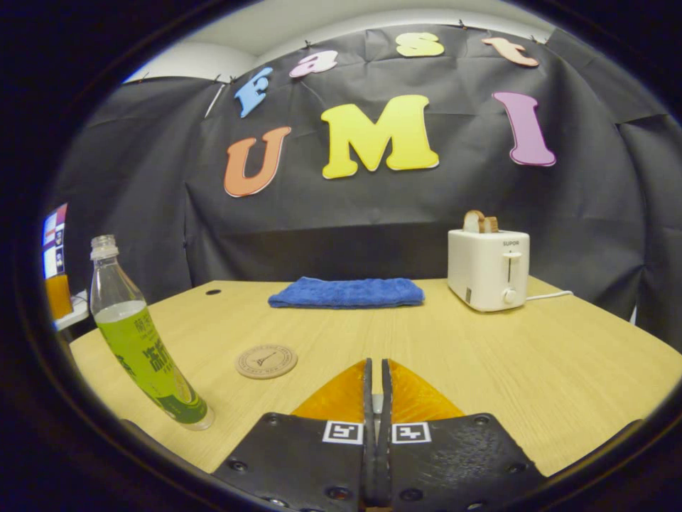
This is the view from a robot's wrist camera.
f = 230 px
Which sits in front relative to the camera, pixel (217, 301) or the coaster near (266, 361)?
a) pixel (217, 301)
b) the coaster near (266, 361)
b) the coaster near (266, 361)

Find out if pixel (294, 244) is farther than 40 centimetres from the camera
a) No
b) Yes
b) Yes

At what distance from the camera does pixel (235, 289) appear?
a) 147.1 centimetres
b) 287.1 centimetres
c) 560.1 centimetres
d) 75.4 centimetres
d) 75.4 centimetres

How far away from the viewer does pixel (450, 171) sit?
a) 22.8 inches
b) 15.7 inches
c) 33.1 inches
a) 22.8 inches

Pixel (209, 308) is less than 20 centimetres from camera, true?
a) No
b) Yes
a) No

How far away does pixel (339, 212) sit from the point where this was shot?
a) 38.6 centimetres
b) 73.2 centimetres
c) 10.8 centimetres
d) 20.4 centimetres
b) 73.2 centimetres

